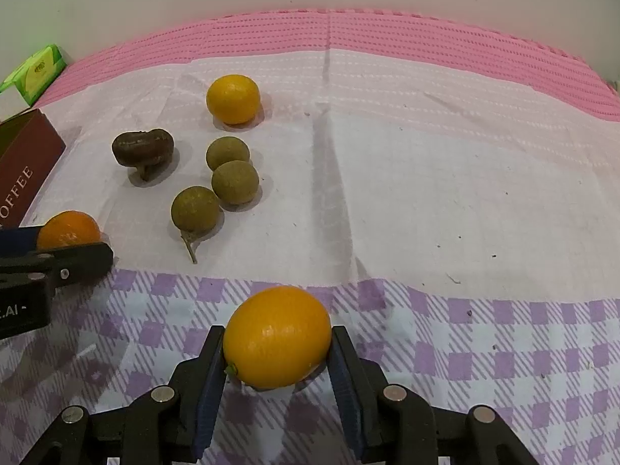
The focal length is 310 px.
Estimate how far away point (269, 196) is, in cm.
16.9
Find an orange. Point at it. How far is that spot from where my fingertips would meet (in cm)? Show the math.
Where the fingertips would meet: at (279, 341), depth ≈ 12.9 cm
Orange: at (277, 337), depth ≈ 9.8 cm
Ahead = object depth − fingertip depth = 9.8 − 12.9 = -3.1 cm
Right of the fingertips ≈ -0.1 cm
Down from the fingertips ≈ -1.0 cm
Distance = √(ahead² + right² + down²) = √((-3.1)² + (-0.1)² + (-1.0)²) = 3.3 cm
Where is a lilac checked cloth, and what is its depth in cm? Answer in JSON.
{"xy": [520, 289], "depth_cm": 12.5}
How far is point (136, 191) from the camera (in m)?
0.19
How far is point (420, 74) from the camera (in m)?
0.22
